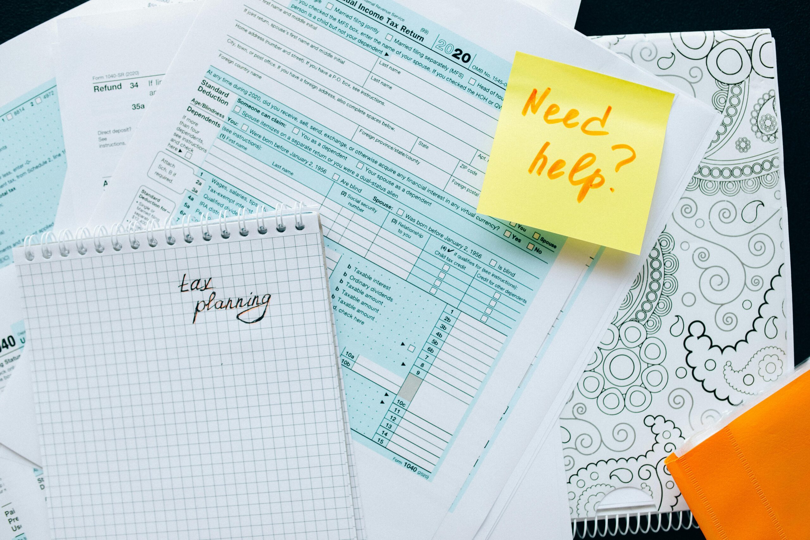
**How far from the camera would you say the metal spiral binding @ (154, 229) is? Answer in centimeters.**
approx. 31.9 cm

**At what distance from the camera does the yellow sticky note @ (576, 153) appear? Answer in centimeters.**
approx. 31.4 cm

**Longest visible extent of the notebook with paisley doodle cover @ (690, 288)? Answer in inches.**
approx. 9.7 in

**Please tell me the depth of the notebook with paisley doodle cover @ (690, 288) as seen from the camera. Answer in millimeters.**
approx. 331 mm

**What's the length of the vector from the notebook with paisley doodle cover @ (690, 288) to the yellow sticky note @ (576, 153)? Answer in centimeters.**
approx. 8.9 cm

